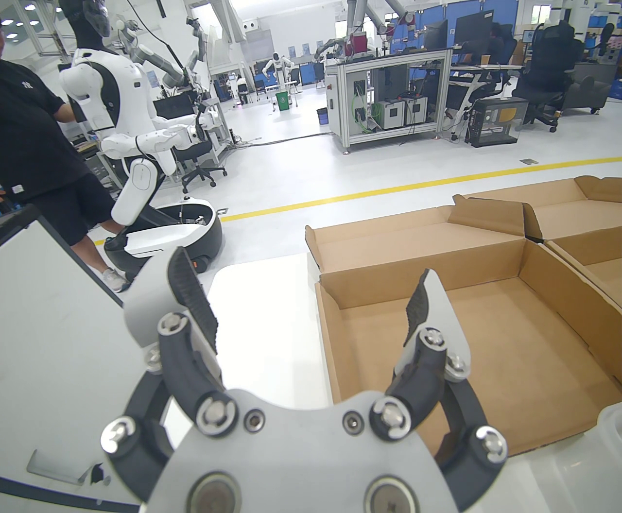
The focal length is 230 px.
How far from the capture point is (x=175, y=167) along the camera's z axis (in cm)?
138.8

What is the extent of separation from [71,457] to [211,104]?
159.30 inches

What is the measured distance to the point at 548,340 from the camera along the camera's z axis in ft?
0.865

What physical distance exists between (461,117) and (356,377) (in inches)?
134.73

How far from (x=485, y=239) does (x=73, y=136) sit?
14.269ft

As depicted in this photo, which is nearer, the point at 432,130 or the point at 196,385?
the point at 196,385

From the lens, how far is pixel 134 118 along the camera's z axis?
1.125 metres

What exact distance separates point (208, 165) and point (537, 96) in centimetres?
416.1

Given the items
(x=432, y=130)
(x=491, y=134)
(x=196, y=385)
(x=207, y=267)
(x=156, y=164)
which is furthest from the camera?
(x=432, y=130)

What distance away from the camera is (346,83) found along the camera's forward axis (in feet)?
7.895

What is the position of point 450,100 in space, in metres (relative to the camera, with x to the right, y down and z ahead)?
(1.752, -1.889, 2.640)

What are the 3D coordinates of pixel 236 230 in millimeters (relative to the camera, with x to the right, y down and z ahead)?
(-546, -238, 1933)

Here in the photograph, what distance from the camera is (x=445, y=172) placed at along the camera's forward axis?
2.100 m

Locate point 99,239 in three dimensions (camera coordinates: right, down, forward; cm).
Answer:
(-206.4, -20.3, 227.6)

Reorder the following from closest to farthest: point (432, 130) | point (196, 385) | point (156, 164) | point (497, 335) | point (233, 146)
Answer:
point (196, 385) → point (497, 335) → point (156, 164) → point (432, 130) → point (233, 146)

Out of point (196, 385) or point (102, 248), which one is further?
point (102, 248)

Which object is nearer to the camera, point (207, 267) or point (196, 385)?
point (196, 385)

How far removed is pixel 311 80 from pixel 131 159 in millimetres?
5988

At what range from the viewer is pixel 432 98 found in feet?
8.751

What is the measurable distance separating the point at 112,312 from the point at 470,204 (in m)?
0.793

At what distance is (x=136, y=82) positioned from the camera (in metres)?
1.105

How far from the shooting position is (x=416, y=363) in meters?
0.074

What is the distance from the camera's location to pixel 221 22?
4.496m
